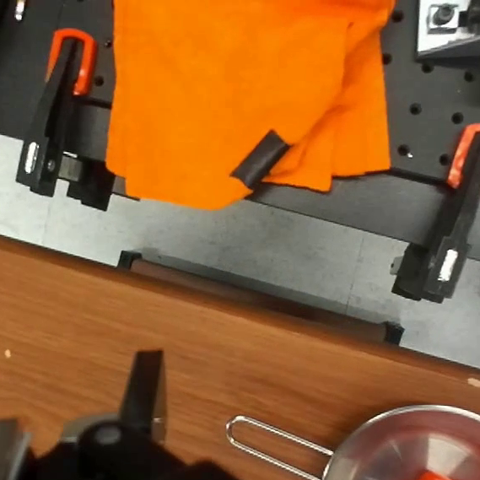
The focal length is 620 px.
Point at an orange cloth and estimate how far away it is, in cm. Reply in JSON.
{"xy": [238, 68], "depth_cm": 36.8}
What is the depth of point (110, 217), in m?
1.250
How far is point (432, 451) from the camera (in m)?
0.404
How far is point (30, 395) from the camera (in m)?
0.450
